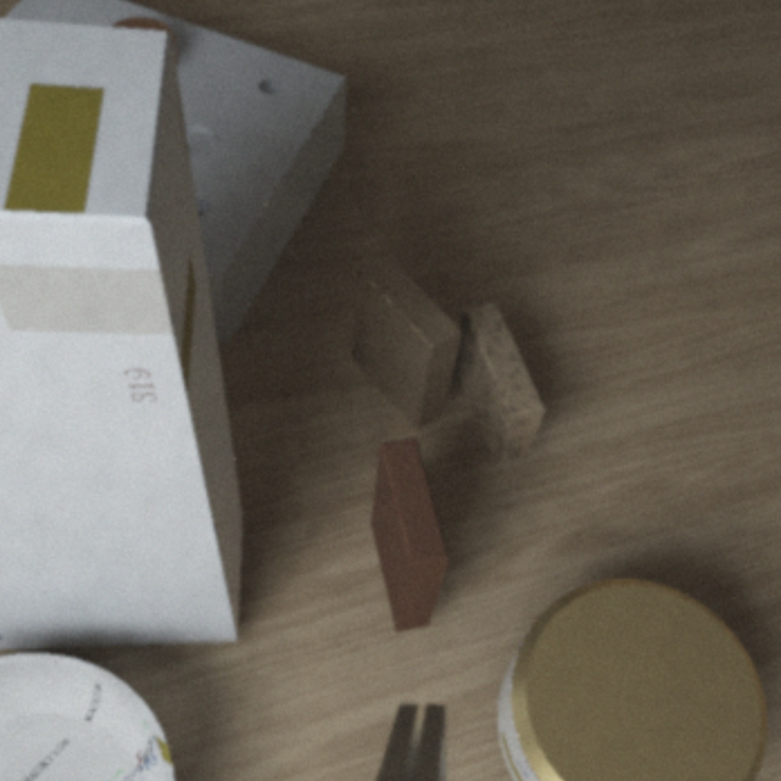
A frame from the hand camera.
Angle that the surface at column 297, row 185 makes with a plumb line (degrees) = 0
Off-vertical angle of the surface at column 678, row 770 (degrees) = 90
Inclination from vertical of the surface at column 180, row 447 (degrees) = 0
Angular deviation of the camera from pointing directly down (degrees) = 34
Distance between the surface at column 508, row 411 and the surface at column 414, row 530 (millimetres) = 76
